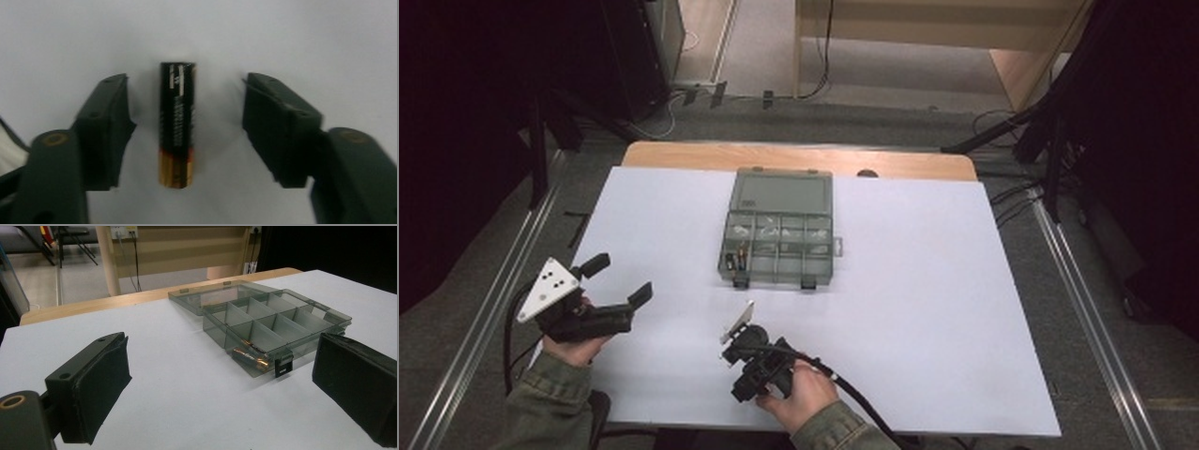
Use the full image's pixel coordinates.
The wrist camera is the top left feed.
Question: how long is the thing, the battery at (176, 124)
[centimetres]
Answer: I'd say 5.1 cm.

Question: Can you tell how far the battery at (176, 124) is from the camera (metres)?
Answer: 0.101 m or so.

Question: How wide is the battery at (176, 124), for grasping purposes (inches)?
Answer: Best guess: 0.5 in.

